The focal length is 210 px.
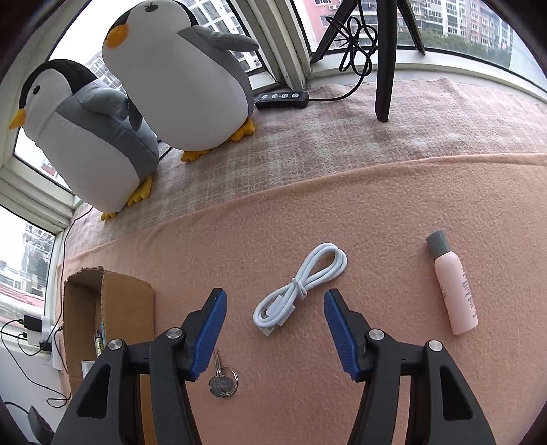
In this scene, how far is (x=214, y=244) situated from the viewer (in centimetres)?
18.5

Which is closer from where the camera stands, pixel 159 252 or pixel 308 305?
pixel 308 305

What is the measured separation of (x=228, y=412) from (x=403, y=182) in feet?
0.78

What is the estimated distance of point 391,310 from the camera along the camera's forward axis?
0.12m

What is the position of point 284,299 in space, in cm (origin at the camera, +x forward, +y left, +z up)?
(13.0, -0.6, -3.9)

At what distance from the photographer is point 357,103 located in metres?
0.19

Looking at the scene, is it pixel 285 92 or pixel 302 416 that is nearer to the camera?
pixel 302 416

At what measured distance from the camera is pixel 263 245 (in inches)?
6.62

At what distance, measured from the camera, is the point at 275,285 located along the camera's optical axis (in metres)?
0.15

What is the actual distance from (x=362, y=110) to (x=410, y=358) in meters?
0.23

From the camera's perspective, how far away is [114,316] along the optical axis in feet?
0.43

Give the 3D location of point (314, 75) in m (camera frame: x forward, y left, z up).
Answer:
(0.220, -0.053, 0.219)

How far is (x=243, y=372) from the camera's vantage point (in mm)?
138

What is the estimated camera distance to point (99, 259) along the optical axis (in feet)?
0.86

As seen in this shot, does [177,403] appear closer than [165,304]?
Yes

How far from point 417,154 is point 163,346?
22.4 centimetres

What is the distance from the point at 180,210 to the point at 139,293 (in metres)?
0.10
